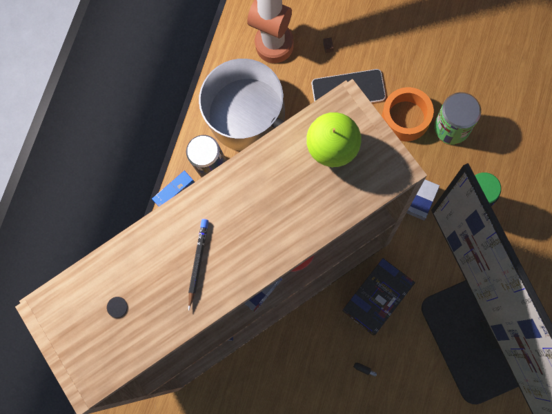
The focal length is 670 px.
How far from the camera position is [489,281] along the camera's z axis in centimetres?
106.5

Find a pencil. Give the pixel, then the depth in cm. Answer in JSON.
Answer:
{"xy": [197, 261], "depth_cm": 81.7}

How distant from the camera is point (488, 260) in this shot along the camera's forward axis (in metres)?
1.024

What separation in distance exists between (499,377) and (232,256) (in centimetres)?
70.6

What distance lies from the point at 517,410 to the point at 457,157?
19.89 inches

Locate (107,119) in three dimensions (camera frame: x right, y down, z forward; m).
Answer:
(-0.408, -0.212, 1.625)

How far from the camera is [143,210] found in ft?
6.801

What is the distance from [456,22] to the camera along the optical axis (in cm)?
144.1

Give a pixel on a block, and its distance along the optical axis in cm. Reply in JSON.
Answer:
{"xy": [328, 45], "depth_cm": 143.3}

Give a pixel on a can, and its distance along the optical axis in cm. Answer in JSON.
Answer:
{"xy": [457, 118], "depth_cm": 128.2}

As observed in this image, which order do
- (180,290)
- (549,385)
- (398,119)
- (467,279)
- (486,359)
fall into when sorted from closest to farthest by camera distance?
(180,290) < (549,385) < (467,279) < (486,359) < (398,119)

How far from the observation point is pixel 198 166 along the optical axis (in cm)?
129.3

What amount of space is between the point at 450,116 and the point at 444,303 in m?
0.363

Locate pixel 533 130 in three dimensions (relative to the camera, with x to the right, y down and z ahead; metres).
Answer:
(0.530, -0.157, 1.378)

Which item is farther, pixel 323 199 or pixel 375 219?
pixel 375 219

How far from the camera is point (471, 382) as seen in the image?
127.3cm

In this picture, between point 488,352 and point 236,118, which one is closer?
point 488,352

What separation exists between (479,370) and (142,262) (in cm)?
75.2

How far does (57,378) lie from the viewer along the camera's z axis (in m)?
0.808

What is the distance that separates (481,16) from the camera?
1.439 metres
